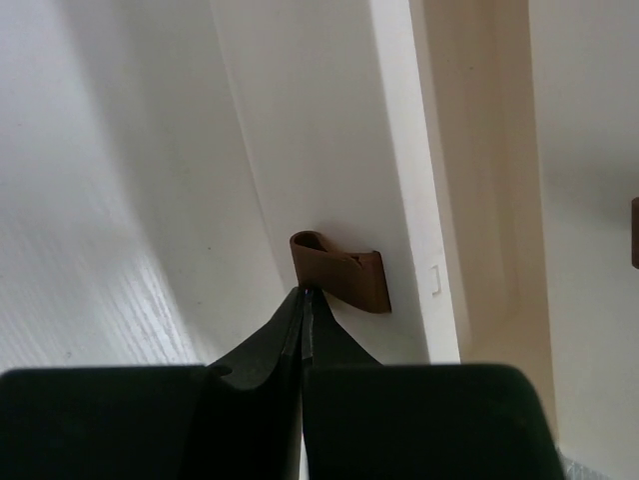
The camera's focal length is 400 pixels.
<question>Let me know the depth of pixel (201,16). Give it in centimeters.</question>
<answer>roughly 21.6 cm</answer>
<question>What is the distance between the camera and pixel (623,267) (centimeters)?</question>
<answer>roughly 13.4 cm</answer>
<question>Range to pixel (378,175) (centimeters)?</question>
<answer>roughly 10.9 cm</answer>
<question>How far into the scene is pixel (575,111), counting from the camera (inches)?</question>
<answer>roughly 5.0 in</answer>
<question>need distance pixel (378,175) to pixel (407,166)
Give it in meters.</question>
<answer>roughly 0.009 m</answer>
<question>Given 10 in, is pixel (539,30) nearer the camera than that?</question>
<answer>yep</answer>
